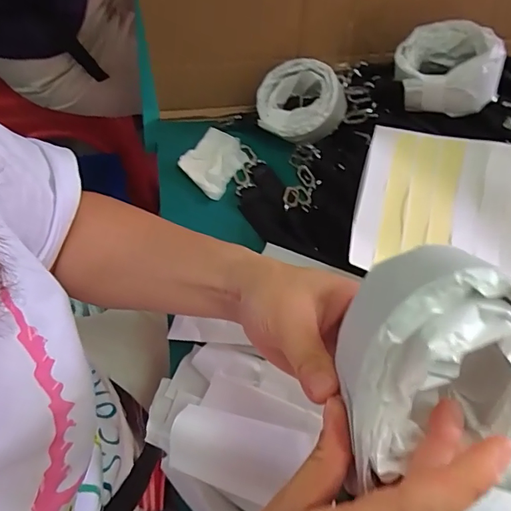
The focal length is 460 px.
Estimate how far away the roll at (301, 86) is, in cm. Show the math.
Opposite edges: (256, 100), (346, 100)
Physical size ≈ 10.5 cm
Size in the image = 346 − 256 = 90 px
Depth = focal length × physical size / size in the image = 460 × 10.5 / 90 = 53.7 cm
